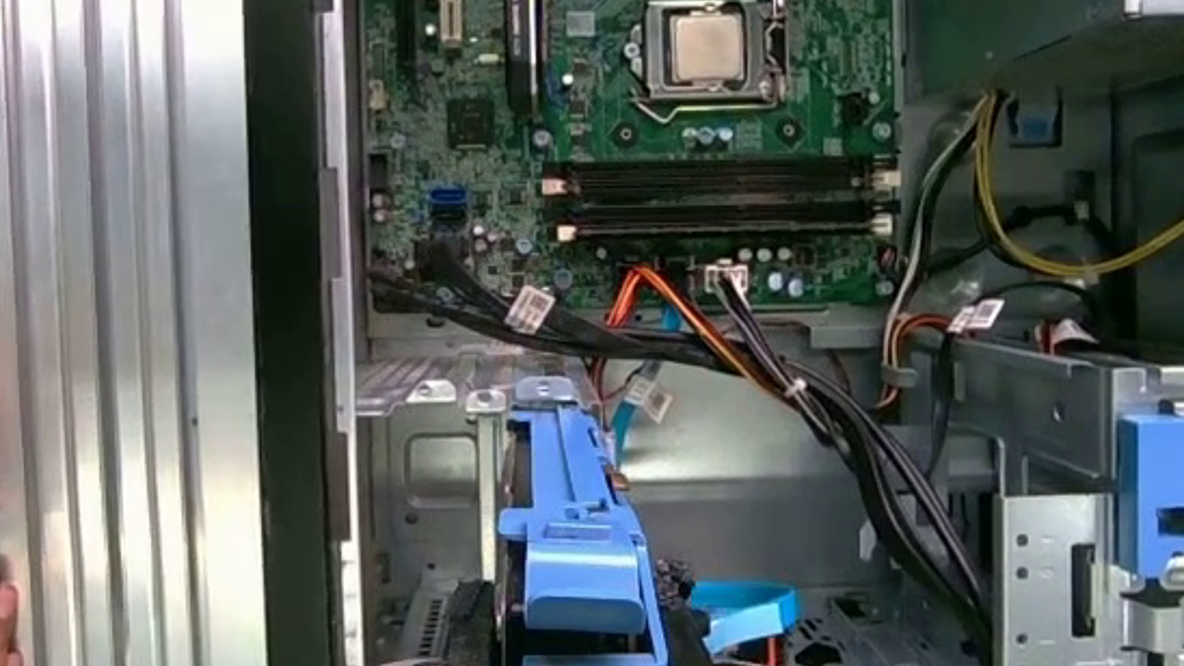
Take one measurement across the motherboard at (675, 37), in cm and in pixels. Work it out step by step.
Physical size ≈ 24.2 cm
Opposite edges: (363, 41), (890, 35)
Size in pixels = √((890 - 363)² + (41 - 35)²) = 527 px
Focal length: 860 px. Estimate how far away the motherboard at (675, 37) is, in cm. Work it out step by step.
Distance = focal length × physical size / size in pixels = 860 × 24.2 / 527 = 39.5 cm
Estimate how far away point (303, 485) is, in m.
0.240
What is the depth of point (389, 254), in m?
0.392
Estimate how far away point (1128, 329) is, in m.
0.384
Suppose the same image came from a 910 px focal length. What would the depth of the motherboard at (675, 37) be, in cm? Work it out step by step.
Distance = focal length × physical size / size in pixels = 910 × 24.2 / 527 = 41.8 cm
